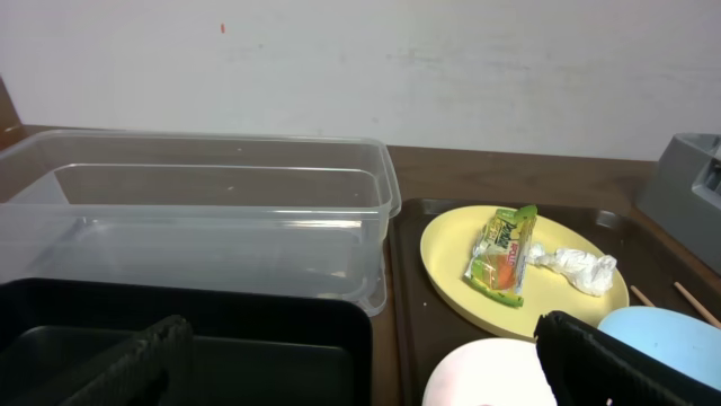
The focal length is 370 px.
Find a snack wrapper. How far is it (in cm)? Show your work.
Location: (493, 274)
Endpoints: (473, 247), (526, 256)
Apparent span = √((526 - 473)² + (256 - 247)²) = 54 px
Physical span ≈ 5.1 cm
Depth = focal length · physical span / apparent span = 370 · 5.1 / 54 = 34.9 cm
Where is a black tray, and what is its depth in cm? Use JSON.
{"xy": [284, 350], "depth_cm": 27.3}
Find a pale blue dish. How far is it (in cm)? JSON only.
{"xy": [679, 340], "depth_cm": 26.3}
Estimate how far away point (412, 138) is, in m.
0.62
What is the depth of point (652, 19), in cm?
52.5
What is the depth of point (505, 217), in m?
0.40
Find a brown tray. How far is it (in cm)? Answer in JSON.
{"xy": [434, 331], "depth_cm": 29.6}
